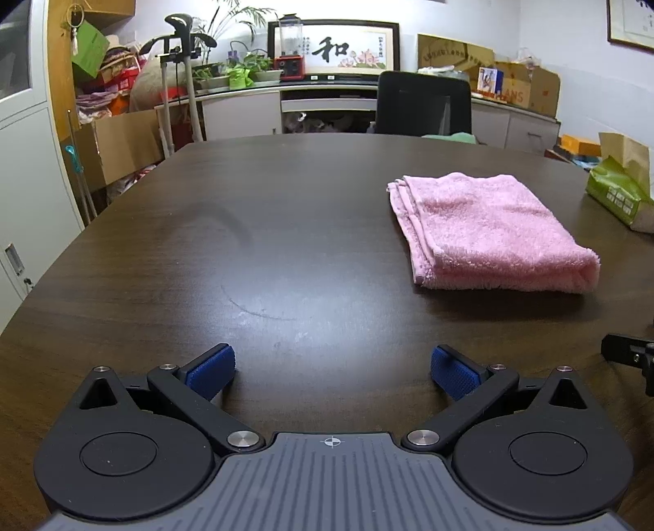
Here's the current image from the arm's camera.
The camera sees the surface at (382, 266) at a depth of 8.4 inches.
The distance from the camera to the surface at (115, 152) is 41.5 inches.
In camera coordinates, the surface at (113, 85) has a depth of 48.7 inches.
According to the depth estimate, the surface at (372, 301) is 7.4 inches from the camera.
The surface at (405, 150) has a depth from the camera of 18.2 inches.
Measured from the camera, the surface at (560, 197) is 14.0 inches away.
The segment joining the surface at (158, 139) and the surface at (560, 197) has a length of 70.3 inches.
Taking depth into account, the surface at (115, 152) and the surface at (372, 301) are 57.9 inches apart.
